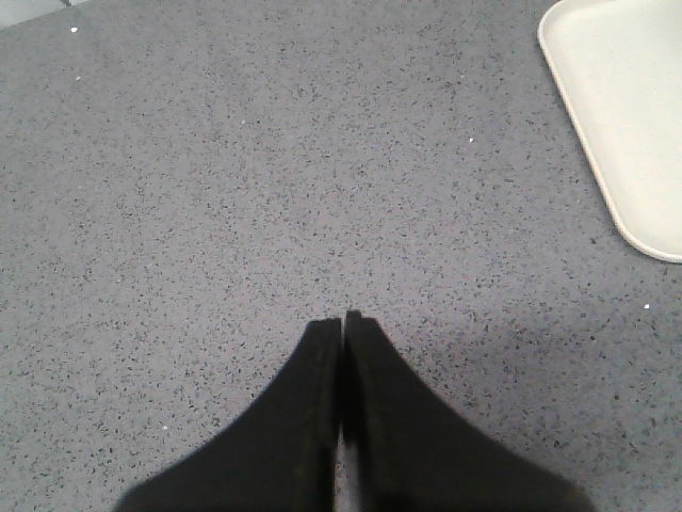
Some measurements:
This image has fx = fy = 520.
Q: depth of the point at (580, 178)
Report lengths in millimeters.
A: Measured from the camera, the point at (580, 178) is 342 millimeters away.
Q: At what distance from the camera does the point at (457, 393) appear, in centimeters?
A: Seen from the camera, the point at (457, 393) lies at a depth of 30.4 centimeters.
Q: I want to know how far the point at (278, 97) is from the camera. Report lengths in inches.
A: The point at (278, 97) sits 17.5 inches from the camera.
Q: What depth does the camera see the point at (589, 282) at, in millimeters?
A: Relative to the camera, the point at (589, 282) sits at a depth of 312 millimeters.
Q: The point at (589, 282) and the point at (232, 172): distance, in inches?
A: The point at (589, 282) and the point at (232, 172) sit about 10.6 inches from each other.
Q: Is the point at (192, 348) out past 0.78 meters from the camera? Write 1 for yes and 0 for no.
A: 0
